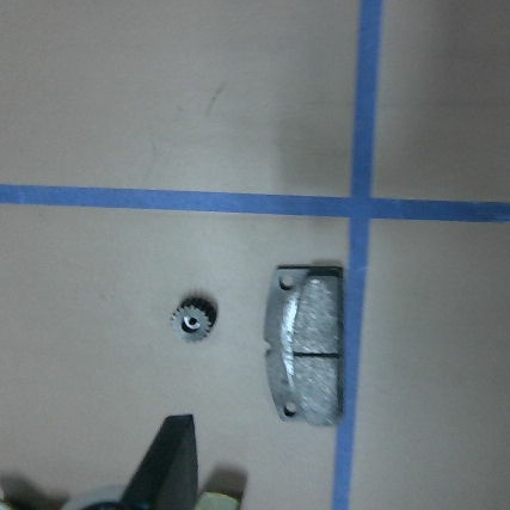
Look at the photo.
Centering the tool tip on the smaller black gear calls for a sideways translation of 0.078 m to the left.
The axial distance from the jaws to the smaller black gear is 0.128 m.
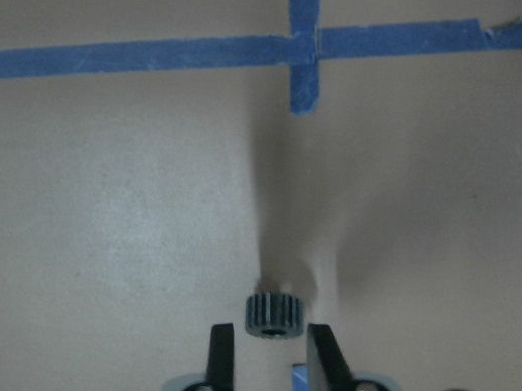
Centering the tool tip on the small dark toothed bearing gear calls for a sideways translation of 0.002 m to the right.
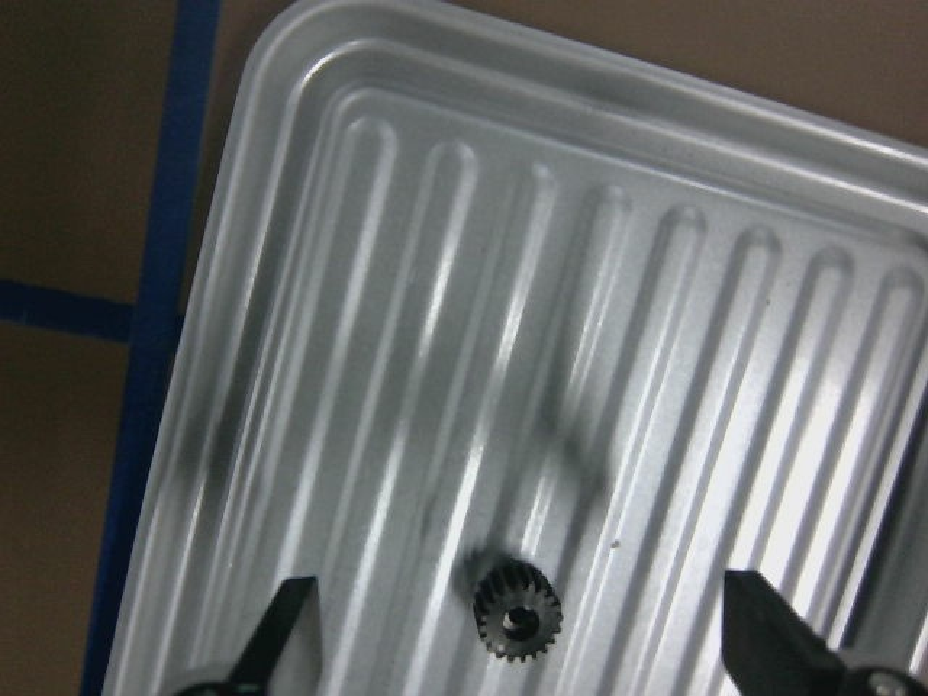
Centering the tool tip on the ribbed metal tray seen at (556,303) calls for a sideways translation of 0.011 m to the right.
